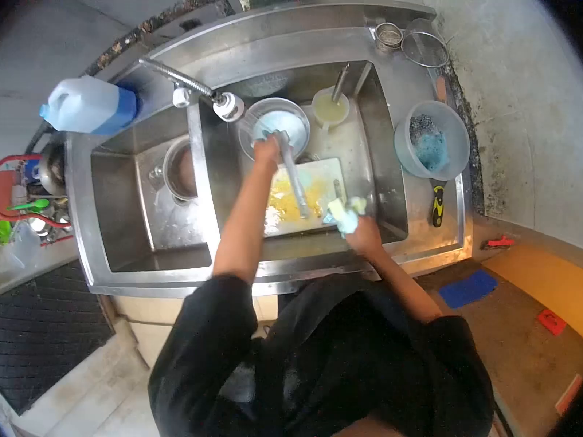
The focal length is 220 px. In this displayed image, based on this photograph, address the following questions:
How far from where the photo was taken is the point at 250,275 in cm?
35.1

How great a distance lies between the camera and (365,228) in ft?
1.519

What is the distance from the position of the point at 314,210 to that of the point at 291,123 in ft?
1.101

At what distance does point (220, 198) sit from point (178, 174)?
33.1 centimetres

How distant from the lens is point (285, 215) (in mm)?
849

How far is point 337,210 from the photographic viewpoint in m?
0.475

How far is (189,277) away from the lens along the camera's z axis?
2.048ft

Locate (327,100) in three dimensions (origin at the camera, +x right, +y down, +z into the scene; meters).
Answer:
(0.118, -0.377, 0.639)

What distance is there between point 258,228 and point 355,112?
0.637 m

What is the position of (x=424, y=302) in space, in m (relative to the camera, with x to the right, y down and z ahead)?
(0.258, 0.158, 0.353)

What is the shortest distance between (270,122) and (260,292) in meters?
0.582

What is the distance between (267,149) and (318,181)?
41.8cm

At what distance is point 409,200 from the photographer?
0.524m

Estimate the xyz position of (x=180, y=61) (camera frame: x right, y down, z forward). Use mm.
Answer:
(-323, -478, 487)

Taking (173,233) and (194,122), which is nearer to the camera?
(194,122)

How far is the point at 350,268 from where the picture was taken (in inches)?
19.19

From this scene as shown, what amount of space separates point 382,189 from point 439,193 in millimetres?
305

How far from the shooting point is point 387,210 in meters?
0.804

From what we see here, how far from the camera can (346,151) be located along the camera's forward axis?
2.676ft
